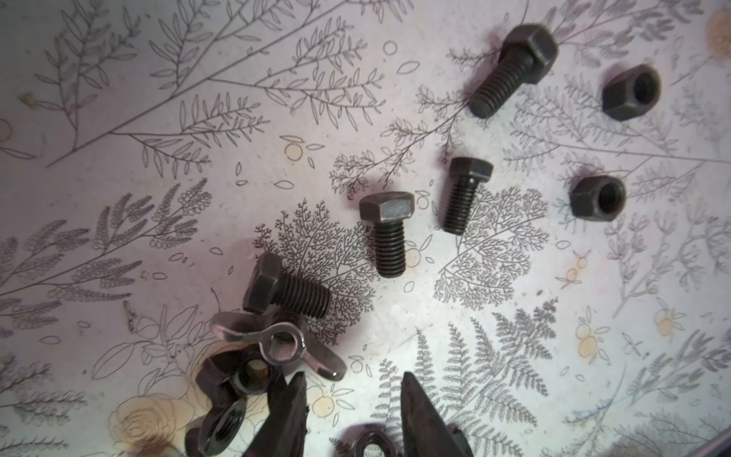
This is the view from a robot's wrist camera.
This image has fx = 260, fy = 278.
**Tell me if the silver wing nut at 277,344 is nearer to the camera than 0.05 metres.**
no

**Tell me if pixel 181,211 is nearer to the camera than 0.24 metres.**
yes

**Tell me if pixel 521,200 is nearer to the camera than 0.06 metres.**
no

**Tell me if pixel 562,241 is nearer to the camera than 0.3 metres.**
yes

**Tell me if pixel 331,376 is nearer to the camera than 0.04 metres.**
no

